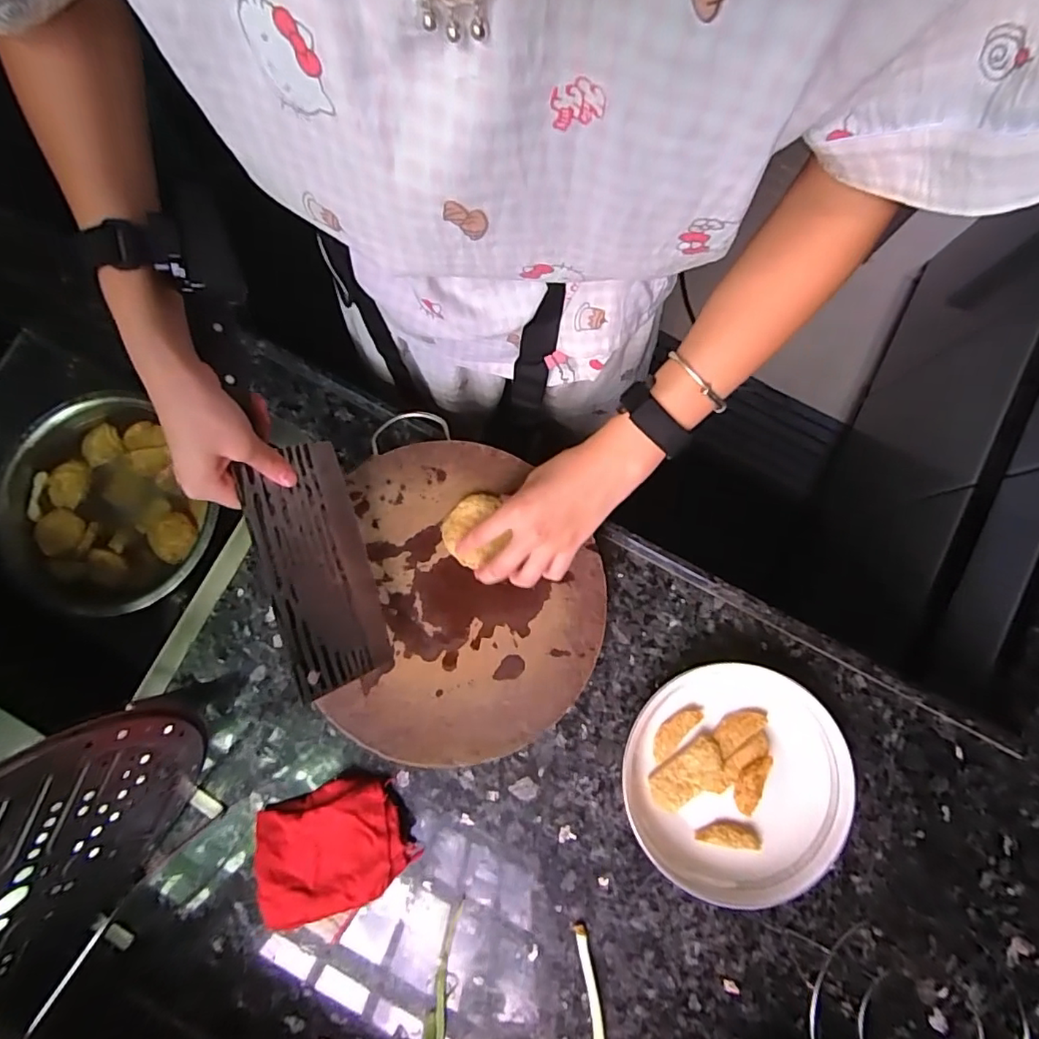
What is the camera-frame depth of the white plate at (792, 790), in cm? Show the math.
Edge pixels: (738, 663), (738, 910)
Real span across the line of sight ≈ 22.7 cm
Span in pixels = 910 - 663 = 247 px
Focal length ≈ 550 px
Distance = focal length · real span / span in pixels = 550 · 22.7 / 247 = 50.5 cm
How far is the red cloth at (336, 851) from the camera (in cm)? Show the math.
Edge pixels: (253, 872), (409, 822)
Real span across the line of sight ≈ 14.8 cm
Span in pixels = √((409 - 253)² + (872 - 822)²) = 164 px
Distance = focal length · real span / span in pixels = 550 · 14.8 / 164 = 49.6 cm
